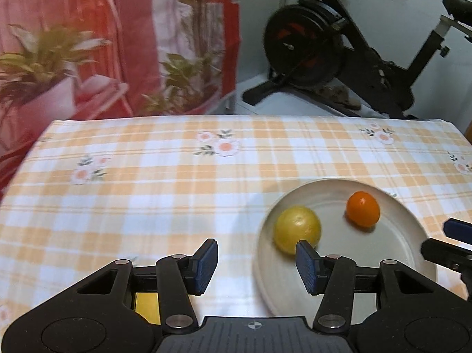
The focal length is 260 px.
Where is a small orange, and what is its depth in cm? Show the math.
Position in the image: (363, 209)
Edges: (352, 224), (373, 196)
Apparent span = √((373 − 352)² + (224 − 196)²) = 35 px
Actual span ≈ 3.8 cm
Depth = focal length × actual span ÷ apparent span = 260 × 3.8 ÷ 35 = 28.2 cm
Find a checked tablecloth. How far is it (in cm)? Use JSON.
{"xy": [139, 192], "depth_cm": 29.6}
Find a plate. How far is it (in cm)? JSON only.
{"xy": [410, 237], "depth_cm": 25.8}
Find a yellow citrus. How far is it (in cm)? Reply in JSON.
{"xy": [297, 229], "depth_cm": 23.0}
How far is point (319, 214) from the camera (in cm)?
28.3
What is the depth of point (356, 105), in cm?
132.2
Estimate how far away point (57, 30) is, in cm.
32.0
